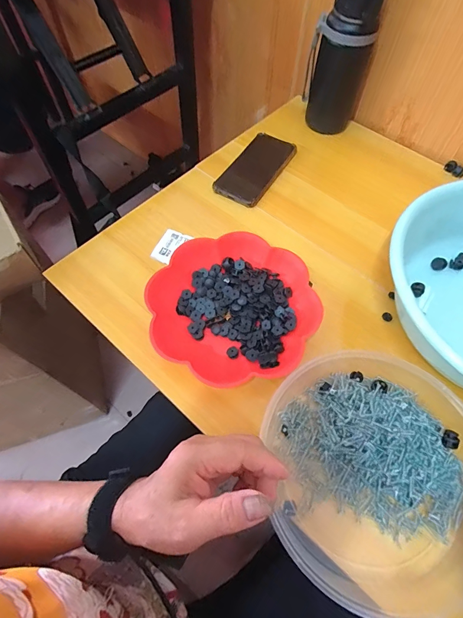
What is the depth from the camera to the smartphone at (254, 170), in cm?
56.7
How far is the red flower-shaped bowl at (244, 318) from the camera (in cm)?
42.5
